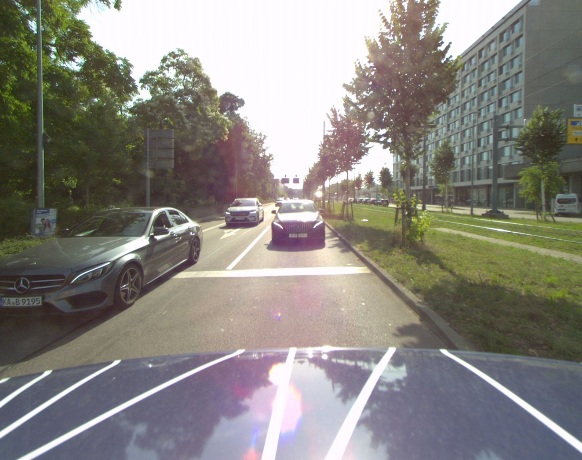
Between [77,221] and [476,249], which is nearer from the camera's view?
[476,249]

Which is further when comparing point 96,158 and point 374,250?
point 96,158

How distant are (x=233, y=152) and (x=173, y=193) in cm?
1098

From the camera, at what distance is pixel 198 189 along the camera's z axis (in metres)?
27.0

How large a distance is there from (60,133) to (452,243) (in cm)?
1608

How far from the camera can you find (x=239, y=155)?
30.4 metres

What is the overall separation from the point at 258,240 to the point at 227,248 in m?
1.79

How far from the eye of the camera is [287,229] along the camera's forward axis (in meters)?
9.39

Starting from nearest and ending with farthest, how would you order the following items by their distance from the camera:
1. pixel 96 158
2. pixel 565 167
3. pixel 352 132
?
pixel 96 158, pixel 352 132, pixel 565 167

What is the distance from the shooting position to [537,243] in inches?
411

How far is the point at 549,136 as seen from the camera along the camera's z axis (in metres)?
16.6

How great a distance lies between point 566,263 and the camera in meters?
7.07

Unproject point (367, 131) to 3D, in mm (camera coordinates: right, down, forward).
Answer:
(2154, -2775, 8004)

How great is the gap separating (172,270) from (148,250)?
3.99 ft

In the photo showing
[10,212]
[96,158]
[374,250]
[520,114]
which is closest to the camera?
[374,250]

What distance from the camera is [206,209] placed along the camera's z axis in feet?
78.1

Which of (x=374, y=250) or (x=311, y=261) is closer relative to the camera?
(x=311, y=261)

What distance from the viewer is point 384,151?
26.5 ft

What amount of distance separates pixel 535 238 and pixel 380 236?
597 centimetres

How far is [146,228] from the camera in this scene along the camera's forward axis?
588 centimetres

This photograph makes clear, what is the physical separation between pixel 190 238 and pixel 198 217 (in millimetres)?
15741

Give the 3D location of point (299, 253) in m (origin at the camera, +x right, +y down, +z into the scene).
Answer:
(0.23, 0.68, 8.89)

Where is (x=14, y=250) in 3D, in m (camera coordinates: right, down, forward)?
(-7.13, 0.50, 7.67)
